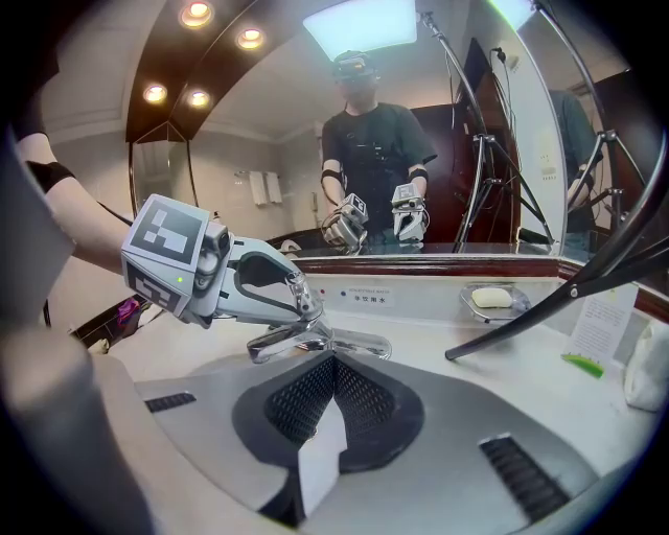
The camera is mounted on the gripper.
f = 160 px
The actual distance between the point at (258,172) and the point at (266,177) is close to 0.10 m.
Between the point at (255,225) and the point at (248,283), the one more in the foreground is the point at (248,283).
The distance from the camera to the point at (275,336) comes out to 0.19 m.
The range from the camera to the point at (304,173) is 1.69 m.
